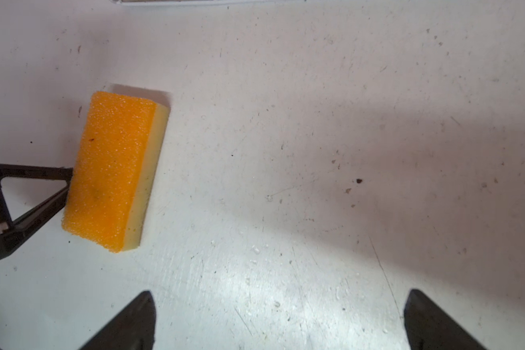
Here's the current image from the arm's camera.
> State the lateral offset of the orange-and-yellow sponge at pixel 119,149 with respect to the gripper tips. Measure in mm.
126 mm left
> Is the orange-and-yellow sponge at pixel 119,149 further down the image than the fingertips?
no
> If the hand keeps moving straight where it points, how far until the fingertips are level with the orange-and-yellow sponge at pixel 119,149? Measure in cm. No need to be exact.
about 14 cm
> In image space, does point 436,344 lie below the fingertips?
yes
